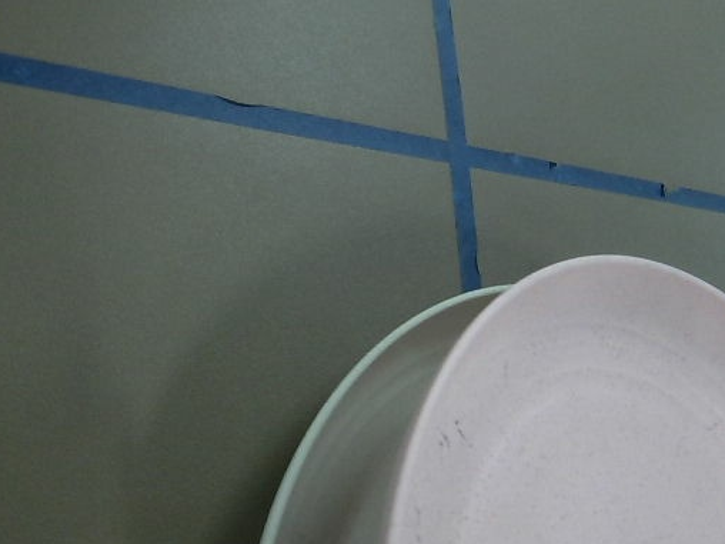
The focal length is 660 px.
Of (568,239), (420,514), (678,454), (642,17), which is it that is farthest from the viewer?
(642,17)

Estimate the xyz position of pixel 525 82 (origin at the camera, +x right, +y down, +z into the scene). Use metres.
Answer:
(0.073, -0.085, 0.302)

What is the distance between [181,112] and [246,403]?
0.099 meters

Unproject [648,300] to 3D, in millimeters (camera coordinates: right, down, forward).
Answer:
(97, 10, 230)

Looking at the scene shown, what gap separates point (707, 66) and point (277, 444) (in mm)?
320

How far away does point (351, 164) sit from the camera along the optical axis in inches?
9.69

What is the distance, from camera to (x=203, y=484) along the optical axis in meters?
0.192

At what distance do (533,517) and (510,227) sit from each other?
116mm

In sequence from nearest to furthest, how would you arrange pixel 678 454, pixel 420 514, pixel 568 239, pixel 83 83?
pixel 420 514
pixel 83 83
pixel 678 454
pixel 568 239

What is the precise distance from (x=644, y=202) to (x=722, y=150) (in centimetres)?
7.9

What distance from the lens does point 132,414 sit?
0.615 ft

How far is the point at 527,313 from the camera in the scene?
20.5 centimetres

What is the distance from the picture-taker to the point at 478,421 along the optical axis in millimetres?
199

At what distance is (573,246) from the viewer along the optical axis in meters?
0.289

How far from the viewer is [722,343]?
0.803ft

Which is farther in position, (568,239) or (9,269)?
(568,239)

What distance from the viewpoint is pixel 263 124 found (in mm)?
234

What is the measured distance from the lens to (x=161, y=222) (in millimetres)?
207

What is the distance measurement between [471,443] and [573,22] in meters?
0.228

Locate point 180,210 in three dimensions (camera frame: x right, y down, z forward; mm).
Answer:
(-58, -20, 210)

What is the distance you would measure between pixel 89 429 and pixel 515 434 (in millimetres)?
127

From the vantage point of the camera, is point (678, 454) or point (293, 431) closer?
point (293, 431)
